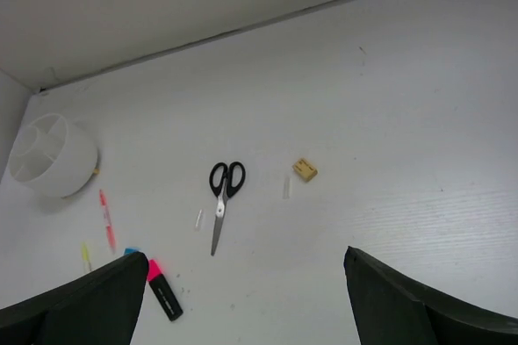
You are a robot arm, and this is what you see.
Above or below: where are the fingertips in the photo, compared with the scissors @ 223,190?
In the photo, the fingertips are below the scissors @ 223,190.
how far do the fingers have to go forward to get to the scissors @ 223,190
0.310 meters along the approach axis.
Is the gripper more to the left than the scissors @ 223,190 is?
no
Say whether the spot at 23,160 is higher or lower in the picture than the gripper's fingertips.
In the picture, the spot at 23,160 appears higher than the gripper's fingertips.
